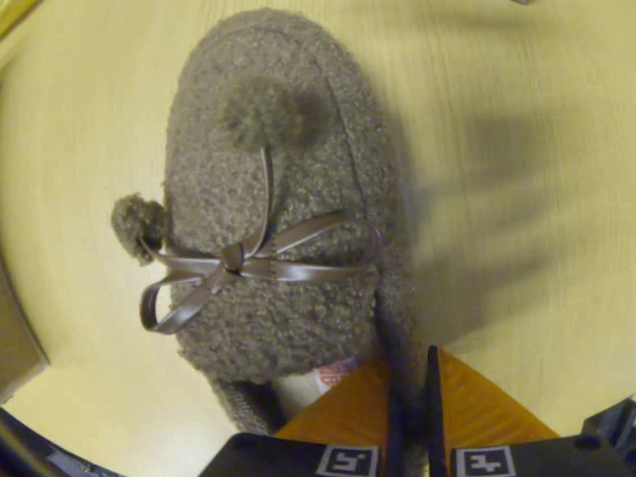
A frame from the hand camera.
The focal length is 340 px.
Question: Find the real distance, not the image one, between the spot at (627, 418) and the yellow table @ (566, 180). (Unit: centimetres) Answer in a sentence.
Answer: The 3D distance between the spot at (627, 418) and the yellow table @ (566, 180) comes to 23.8 cm.

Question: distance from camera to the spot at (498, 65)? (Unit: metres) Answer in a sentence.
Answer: Looking through the camera, the spot at (498, 65) is about 0.142 m away.

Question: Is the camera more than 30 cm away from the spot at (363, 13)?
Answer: no

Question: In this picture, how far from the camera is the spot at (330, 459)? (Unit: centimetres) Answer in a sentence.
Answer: Relative to the camera, the spot at (330, 459) sits at a depth of 6.2 cm.

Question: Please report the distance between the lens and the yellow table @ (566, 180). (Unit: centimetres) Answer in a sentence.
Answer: The distance from the camera to the yellow table @ (566, 180) is 14.5 cm.

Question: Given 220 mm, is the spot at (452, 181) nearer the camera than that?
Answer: yes

